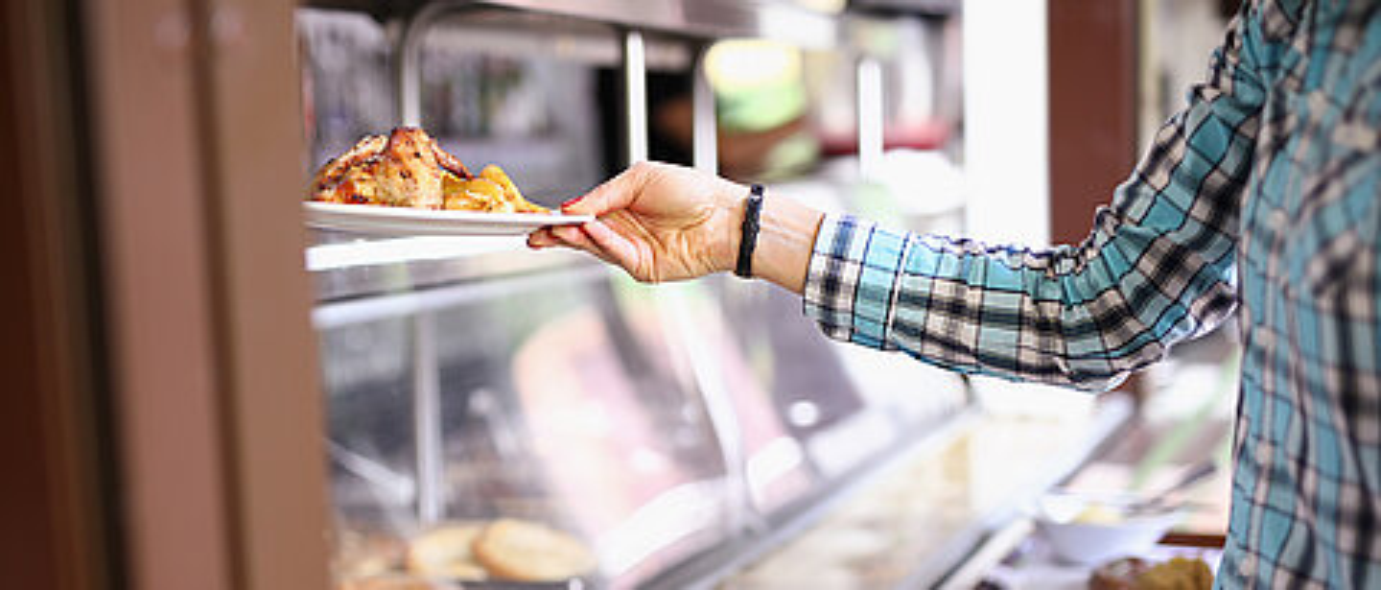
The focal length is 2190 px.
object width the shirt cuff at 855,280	9.7 cm
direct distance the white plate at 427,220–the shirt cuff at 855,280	40.7 cm
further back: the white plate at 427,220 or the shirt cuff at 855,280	the shirt cuff
